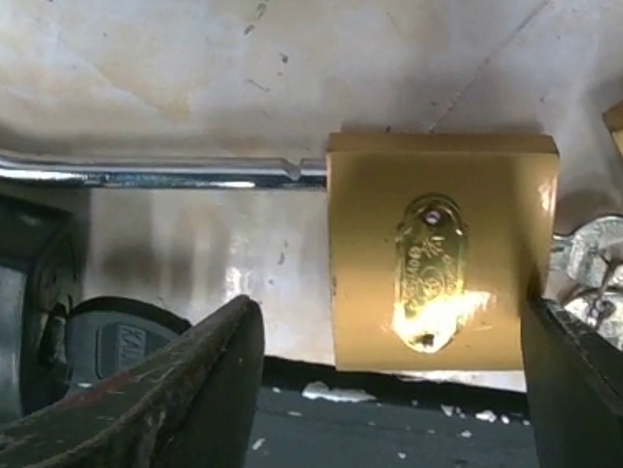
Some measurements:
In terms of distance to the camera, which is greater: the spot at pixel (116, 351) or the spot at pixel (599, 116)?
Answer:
My answer is the spot at pixel (116, 351).
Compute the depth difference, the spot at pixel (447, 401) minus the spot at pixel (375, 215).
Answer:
Roughly 0.050 m.
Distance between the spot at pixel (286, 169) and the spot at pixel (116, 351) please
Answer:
I get 0.053 m.
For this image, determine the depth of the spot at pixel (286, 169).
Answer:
Roughly 0.150 m from the viewpoint.
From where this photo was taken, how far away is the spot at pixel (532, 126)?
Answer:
The depth is 0.141 m.
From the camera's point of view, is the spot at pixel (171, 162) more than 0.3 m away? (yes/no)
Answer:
no
